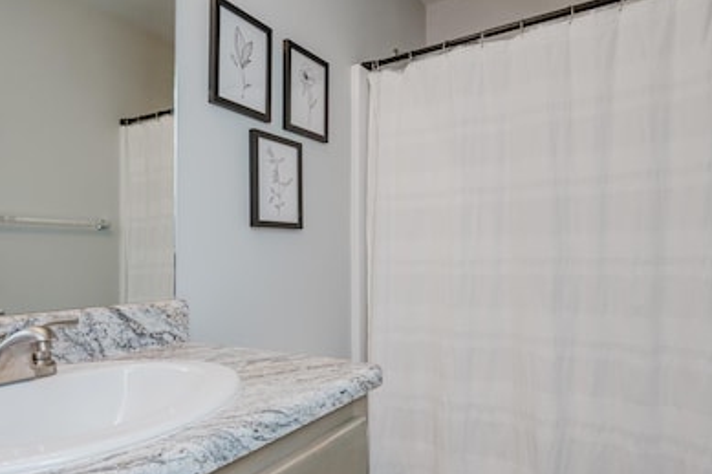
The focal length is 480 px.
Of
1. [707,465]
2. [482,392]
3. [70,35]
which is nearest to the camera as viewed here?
[70,35]

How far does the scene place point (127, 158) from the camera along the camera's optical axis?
1139 mm

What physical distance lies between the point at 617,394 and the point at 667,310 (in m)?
0.28

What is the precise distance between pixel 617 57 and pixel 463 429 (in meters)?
1.25

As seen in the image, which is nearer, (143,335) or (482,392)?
(143,335)

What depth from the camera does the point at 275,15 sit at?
5.07 feet

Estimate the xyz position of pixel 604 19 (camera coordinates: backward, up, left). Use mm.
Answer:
(-1516, 635, -737)

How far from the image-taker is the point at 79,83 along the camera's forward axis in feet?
3.48

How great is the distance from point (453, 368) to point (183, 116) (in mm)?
1151

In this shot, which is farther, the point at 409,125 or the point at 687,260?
the point at 409,125

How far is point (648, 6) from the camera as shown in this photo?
1459 mm

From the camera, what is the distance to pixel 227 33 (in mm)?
1342

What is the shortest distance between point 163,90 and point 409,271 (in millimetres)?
994

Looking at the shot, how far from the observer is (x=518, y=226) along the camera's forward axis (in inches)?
63.0

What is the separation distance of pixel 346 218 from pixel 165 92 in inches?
33.3

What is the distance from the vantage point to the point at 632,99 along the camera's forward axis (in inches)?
57.5

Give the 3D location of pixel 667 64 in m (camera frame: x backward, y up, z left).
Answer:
(-1.43, 0.47, -0.87)

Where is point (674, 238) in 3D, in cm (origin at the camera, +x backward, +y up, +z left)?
(-136, -1, -88)

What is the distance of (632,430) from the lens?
53.7 inches

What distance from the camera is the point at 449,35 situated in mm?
2600

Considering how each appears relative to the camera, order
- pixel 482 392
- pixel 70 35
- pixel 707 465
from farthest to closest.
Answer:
pixel 482 392 > pixel 707 465 > pixel 70 35

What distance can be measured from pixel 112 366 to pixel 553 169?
4.42ft

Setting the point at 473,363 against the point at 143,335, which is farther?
the point at 473,363
